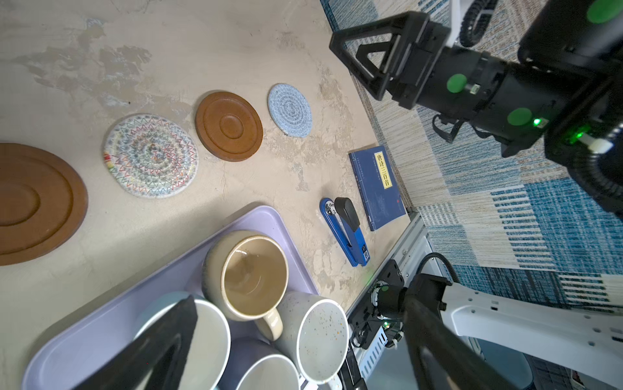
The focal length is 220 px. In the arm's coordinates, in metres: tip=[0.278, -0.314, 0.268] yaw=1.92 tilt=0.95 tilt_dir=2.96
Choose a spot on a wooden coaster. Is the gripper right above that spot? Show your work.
Wooden coaster: at (46, 214)
Spot straight below the gripper: (205, 284)
Offset right in the picture ≈ -0.148 m
Offset up in the picture ≈ 0.064 m
Picture right, in the arm's axes = (cos(yaw), sin(yaw)) = (cos(1.92), sin(1.92)) = (-0.342, 0.940)
Picture up, in the arm's axes = (-sin(yaw), cos(yaw)) = (-0.940, -0.342)
Move = offset right × picture right + offset up × picture up = -0.148 × (-0.342, 0.940) + 0.064 × (-0.940, -0.342) = (-0.010, -0.161) m
New position = tip + move = (0.278, -0.314) + (-0.010, -0.161) = (0.268, -0.475) m
Distance to move = √((-0.010)² + (-0.161)²) = 0.161 m
Lined up (within 0.02 m)? 0.161 ≥ 0.02, so no
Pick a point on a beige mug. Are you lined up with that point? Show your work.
Beige mug: at (245, 266)
Spot straight below the gripper: (205, 284)
Offset right in the picture ≈ 0.061 m
Offset up in the picture ≈ 0.017 m
Picture right, in the arm's axes = (cos(yaw), sin(yaw)) = (cos(1.92), sin(1.92)) = (-0.342, 0.940)
Picture up, in the arm's axes = (-sin(yaw), cos(yaw)) = (-0.940, -0.342)
Move = offset right × picture right + offset up × picture up = 0.061 × (-0.342, 0.940) + 0.017 × (-0.940, -0.342) = (-0.037, 0.052) m
New position = tip + move = (0.278, -0.314) + (-0.037, 0.052) = (0.241, -0.262) m
Distance to move = √((-0.037)² + 0.052²) = 0.064 m
Lined up (within 0.02 m)? 0.064 ≥ 0.02, so no
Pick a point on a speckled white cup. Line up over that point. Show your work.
Speckled white cup: at (312, 342)
Spot straight below the gripper: (205, 284)
Offset right in the picture ≈ 0.152 m
Offset up in the picture ≈ -0.078 m
Picture right, in the arm's axes = (cos(yaw), sin(yaw)) = (cos(1.92), sin(1.92)) = (-0.342, 0.940)
Picture up, in the arm's axes = (-sin(yaw), cos(yaw)) = (-0.940, -0.342)
Move = offset right × picture right + offset up × picture up = 0.152 × (-0.342, 0.940) + (-0.078) × (-0.940, -0.342) = (0.021, 0.170) m
New position = tip + move = (0.278, -0.314) + (0.021, 0.170) = (0.299, -0.144) m
Distance to move = √(0.021² + 0.170²) = 0.171 m
Already lined up (within 0.02 m)? 0.171 ≥ 0.02, so no
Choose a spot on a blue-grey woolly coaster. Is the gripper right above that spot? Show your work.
Blue-grey woolly coaster: at (288, 106)
Spot straight below the gripper: (205, 284)
Offset right in the picture ≈ 0.131 m
Offset up in the picture ≈ 0.300 m
Picture right, in the arm's axes = (cos(yaw), sin(yaw)) = (cos(1.92), sin(1.92)) = (-0.342, 0.940)
Picture up, in the arm's axes = (-sin(yaw), cos(yaw)) = (-0.940, -0.342)
Move = offset right × picture right + offset up × picture up = 0.131 × (-0.342, 0.940) + 0.300 × (-0.940, -0.342) = (-0.327, 0.021) m
New position = tip + move = (0.278, -0.314) + (-0.327, 0.021) = (-0.049, -0.293) m
Distance to move = √((-0.327)² + 0.021²) = 0.328 m
Lined up (within 0.02 m)? 0.328 ≥ 0.02, so no
